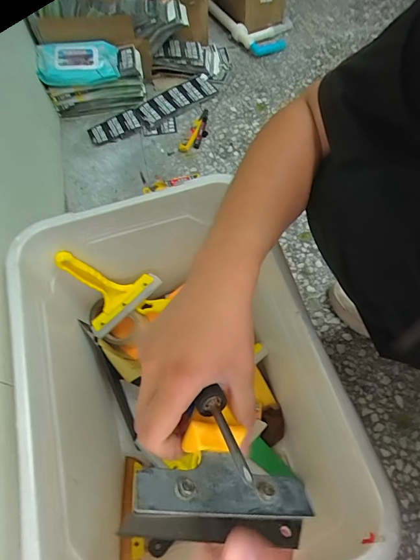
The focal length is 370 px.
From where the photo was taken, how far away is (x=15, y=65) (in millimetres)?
782

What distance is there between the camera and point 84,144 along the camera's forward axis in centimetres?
94.2

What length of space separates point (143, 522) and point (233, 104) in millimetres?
953

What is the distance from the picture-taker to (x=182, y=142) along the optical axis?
899 mm

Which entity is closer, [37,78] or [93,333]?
[93,333]

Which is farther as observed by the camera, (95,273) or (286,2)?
(286,2)

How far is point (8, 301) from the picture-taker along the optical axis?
1.487ft

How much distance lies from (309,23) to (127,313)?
3.226 ft

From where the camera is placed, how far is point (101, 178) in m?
0.877

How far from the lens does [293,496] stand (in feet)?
0.699

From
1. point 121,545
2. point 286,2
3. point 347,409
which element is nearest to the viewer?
point 347,409

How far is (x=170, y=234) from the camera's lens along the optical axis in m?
0.564

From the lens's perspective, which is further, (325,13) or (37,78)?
(325,13)

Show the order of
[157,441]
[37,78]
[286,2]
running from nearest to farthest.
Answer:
1. [157,441]
2. [37,78]
3. [286,2]

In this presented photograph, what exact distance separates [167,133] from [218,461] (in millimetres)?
856

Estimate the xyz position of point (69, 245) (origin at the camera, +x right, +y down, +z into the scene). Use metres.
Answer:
(-0.199, -0.048, 0.521)

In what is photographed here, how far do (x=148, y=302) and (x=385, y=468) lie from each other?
463mm

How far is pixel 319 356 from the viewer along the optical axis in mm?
394

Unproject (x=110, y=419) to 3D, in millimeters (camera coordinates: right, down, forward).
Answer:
(-159, 223, 586)

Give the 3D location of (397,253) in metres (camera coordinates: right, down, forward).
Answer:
(0.157, -0.022, 0.307)

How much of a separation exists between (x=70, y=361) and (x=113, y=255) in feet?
0.595

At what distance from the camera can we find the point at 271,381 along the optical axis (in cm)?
58.4

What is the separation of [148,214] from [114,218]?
4.8 cm
